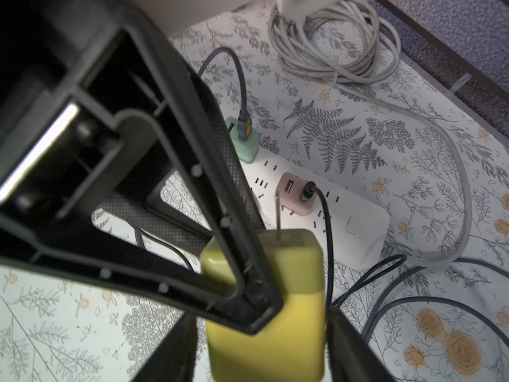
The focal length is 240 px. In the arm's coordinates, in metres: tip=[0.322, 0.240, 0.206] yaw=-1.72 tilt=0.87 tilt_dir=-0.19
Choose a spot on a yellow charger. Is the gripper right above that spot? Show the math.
Yellow charger: at (291, 266)
Where the gripper would land: (260, 321)
Error right in the picture ≈ 0.008 m
Error up in the picture ≈ 0.017 m
Picture right, in the arm's axes = (cos(yaw), sin(yaw)) = (cos(-1.72), sin(-1.72)) = (-0.149, -0.989)
Picture up, in the arm's axes = (-sin(yaw), cos(yaw)) = (0.989, -0.149)
Move = error right * picture right + error up * picture up = 0.008 * (-0.149, -0.989) + 0.017 * (0.989, -0.149) = (0.016, -0.010) m
New position = tip + move = (0.322, 0.240) + (0.016, -0.010) = (0.338, 0.230) m
Distance to move = sqrt(0.016^2 + (-0.010)^2) = 0.019 m
Lined up (within 0.02 m)? 0.019 < 0.02, so yes
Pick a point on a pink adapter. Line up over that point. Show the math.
Pink adapter: at (294, 196)
Where the gripper would land: (260, 321)
Error right in the picture ≈ 0.040 m
Error up in the picture ≈ 0.096 m
Picture right, in the arm's axes = (cos(yaw), sin(yaw)) = (cos(-1.72), sin(-1.72)) = (-0.149, -0.989)
Picture up, in the arm's axes = (-sin(yaw), cos(yaw)) = (0.989, -0.149)
Move = error right * picture right + error up * picture up = 0.040 * (-0.149, -0.989) + 0.096 * (0.989, -0.149) = (0.089, -0.054) m
New position = tip + move = (0.322, 0.240) + (0.089, -0.054) = (0.411, 0.186) m
Distance to move = sqrt(0.089^2 + (-0.054)^2) = 0.104 m
Lined up before moving (within 0.02 m)? 0.104 >= 0.02, so no
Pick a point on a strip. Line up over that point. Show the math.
Strip: at (353, 211)
Where the gripper would land: (260, 321)
Error right in the picture ≈ 0.119 m
Error up in the picture ≈ 0.097 m
Picture right, in the arm's axes = (cos(yaw), sin(yaw)) = (cos(-1.72), sin(-1.72)) = (-0.149, -0.989)
Picture up, in the arm's axes = (-sin(yaw), cos(yaw)) = (0.989, -0.149)
Move = error right * picture right + error up * picture up = 0.119 * (-0.149, -0.989) + 0.097 * (0.989, -0.149) = (0.078, -0.132) m
New position = tip + move = (0.322, 0.240) + (0.078, -0.132) = (0.400, 0.108) m
Distance to move = sqrt(0.078^2 + (-0.132)^2) = 0.153 m
Lined up before moving (within 0.02 m)? 0.153 >= 0.02, so no
